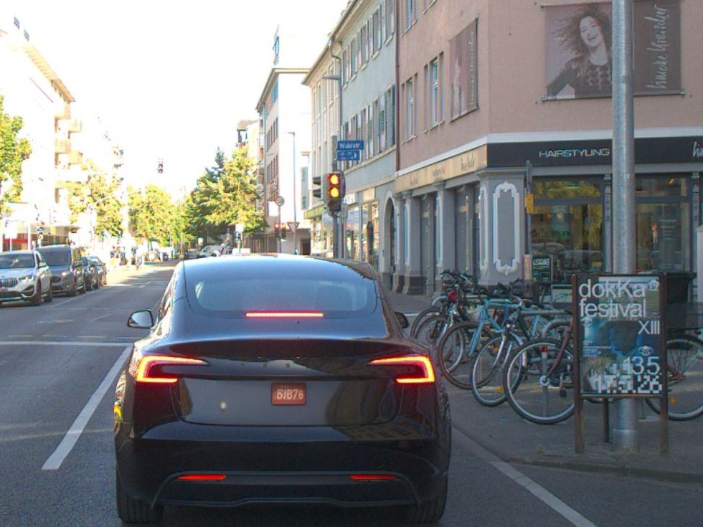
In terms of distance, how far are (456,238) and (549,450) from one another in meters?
24.1

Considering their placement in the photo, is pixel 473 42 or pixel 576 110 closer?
pixel 576 110

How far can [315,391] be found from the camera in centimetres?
575

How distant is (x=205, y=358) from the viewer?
18.9 ft

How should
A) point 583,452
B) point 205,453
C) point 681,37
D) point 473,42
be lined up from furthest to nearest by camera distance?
point 473,42
point 681,37
point 583,452
point 205,453

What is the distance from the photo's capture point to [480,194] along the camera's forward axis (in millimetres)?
28172

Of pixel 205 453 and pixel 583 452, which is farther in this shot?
pixel 583 452

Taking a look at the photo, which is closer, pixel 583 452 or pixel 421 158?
pixel 583 452

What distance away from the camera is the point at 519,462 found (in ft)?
28.0

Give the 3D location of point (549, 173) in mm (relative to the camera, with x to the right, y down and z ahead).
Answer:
(4623, -2002, 27693)

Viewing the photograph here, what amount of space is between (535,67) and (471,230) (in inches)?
191

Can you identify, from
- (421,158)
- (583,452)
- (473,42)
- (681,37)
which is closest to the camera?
(583,452)

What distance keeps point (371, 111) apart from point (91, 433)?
37.0m

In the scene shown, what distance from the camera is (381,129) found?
42971mm

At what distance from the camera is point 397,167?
132ft

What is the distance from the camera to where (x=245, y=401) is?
5.63 metres

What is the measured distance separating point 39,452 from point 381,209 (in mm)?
35781

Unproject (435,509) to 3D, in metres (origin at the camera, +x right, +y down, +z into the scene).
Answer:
(0.45, 1.29, 6.46)

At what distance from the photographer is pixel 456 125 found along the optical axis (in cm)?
3134

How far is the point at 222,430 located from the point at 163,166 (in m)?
59.3

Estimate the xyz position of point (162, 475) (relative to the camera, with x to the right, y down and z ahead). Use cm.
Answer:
(-94, 101, 574)

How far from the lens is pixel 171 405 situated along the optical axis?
5729 mm

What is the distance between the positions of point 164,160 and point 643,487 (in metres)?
58.0
